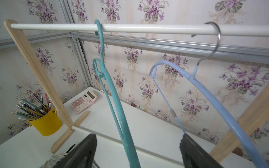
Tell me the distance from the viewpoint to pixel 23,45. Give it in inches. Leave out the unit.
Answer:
11.7
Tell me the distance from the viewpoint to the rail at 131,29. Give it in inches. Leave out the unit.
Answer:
6.7
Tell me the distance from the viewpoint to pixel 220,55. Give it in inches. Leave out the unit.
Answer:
11.3
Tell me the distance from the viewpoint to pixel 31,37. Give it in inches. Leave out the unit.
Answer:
19.5
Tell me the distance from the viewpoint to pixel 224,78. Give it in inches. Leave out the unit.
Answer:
13.7
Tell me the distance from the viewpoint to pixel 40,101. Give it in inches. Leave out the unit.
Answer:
19.1
